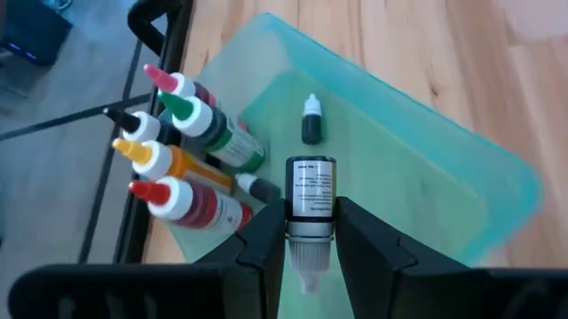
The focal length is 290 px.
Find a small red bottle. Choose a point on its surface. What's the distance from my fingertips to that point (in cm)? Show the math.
Where the fingertips would meet: pixel (312, 212), depth ≈ 11.0 cm
Small red bottle: pixel (186, 203), depth ≈ 19.3 cm
Ahead = object depth − fingertip depth = 19.3 − 11.0 = 8.3 cm
Right of the fingertips ≈ -7.7 cm
Down from the fingertips ≈ 0.9 cm
Straight-line distance = √(ahead² + right² + down²) = √(8.3² + (-7.7)² + 0.9²) = 11.4 cm
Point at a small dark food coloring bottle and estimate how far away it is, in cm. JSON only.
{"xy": [312, 107], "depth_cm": 26.1}
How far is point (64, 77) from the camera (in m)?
2.349
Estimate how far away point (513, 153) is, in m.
0.202
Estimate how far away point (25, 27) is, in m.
2.349
